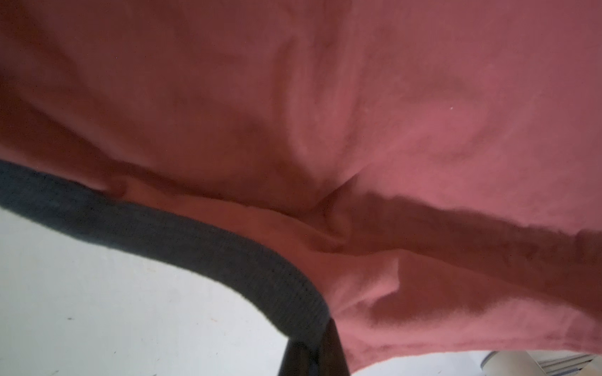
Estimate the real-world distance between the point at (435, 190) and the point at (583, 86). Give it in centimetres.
9.4
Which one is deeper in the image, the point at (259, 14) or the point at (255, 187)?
point at (255, 187)
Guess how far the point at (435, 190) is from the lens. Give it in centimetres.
13.1
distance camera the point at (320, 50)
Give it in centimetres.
9.4
